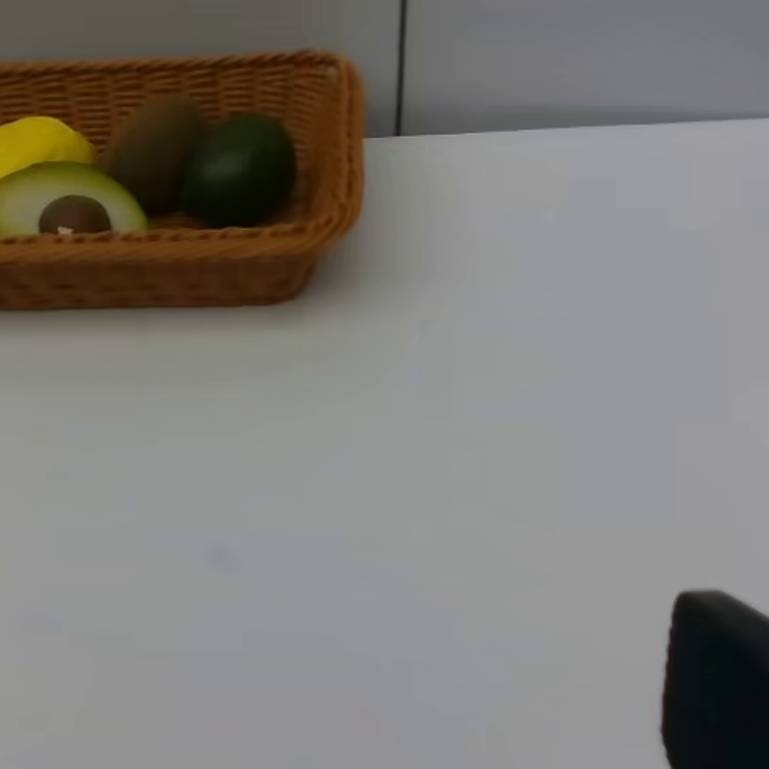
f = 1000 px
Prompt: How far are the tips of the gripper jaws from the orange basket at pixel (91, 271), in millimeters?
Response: ~426 millimeters

